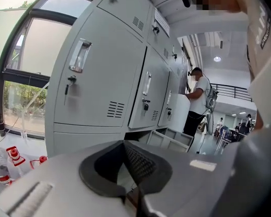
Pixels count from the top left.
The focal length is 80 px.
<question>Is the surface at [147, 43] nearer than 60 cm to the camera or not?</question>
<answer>yes</answer>
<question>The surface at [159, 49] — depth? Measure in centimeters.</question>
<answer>41.2 cm</answer>
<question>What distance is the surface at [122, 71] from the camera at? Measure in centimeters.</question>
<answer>26.9 cm</answer>
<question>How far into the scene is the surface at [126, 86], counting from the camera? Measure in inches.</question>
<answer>11.8 in</answer>
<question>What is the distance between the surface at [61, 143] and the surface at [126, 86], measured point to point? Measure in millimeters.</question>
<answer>318 mm</answer>
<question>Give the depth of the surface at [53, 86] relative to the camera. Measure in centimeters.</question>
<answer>13.1 cm</answer>
